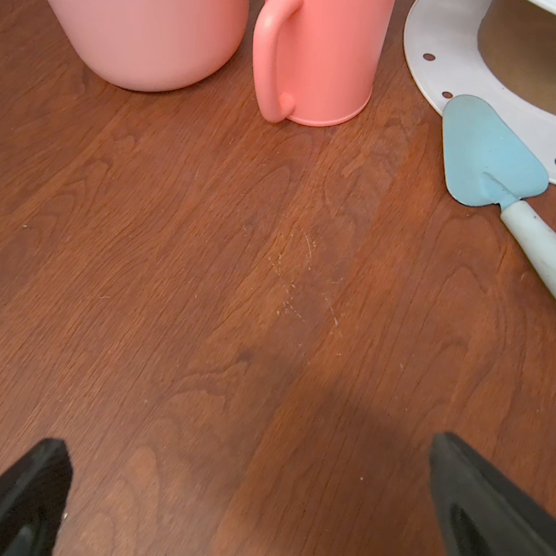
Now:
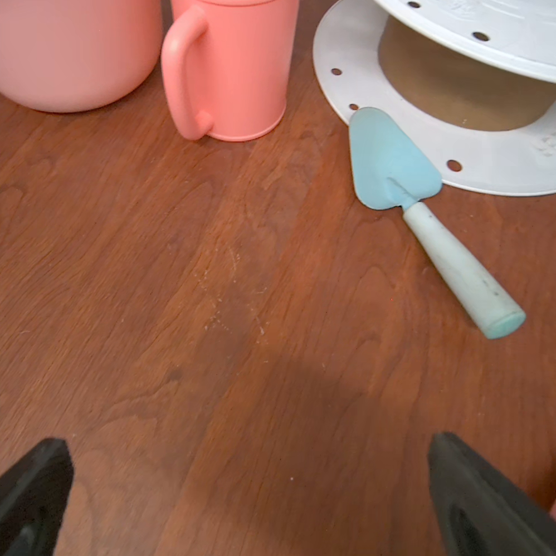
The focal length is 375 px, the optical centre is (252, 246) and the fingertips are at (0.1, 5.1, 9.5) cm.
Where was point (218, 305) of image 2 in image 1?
[291, 291]
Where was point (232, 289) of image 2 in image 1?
[306, 276]
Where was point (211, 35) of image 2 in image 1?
[305, 11]
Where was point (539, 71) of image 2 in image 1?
out of view
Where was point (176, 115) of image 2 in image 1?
[261, 94]
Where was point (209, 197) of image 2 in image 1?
[287, 181]
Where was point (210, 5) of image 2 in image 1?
out of view
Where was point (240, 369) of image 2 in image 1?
[312, 358]
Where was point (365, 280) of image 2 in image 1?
[452, 280]
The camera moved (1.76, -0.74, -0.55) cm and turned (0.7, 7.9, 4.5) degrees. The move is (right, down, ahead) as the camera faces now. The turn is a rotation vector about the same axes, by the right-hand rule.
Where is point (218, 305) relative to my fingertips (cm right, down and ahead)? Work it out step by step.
In image 1: (291, 291)
Lens distortion: small
With the camera's turn undone = (291, 291) rotated by (-0.7, -7.9, -4.5) degrees = (243, 294)
Parallax in x = 243 - 218 = 25 px
Pixels from centre = 243 - 252 = -9 px
Depth = (focal length * move right - pixels from centre * move ahead) / parallax = (375 * 1.76 - (-9) * (-0.55)) / 25 = (660 - 4.95) / 25 = 655.05 / 25 = 26.2 cm
Right of the camera ≈ -2.4 cm
Down from the camera ≈ 3.9 cm
Offset = (right, down, depth) - fingertips = (-2.4, 3.9, 26.2) - (0.1, 5.1, 9.5) = (-2.5, -1.2, 16.7) cm
Between the fingers? no
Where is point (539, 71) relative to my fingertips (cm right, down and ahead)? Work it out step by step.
In image 1: out of view, so can't triangulate
Estimated depth ≈ 22.7 cm
Right of the camera ≈ 17.5 cm
Down from the camera ≈ -9.9 cm
Offset = (right, down, depth) - fingertips = (17.5, -9.9, 22.7) - (0.1, 5.1, 9.5) = (17.4, -15.0, 13.2) cm
Between the fingers? no
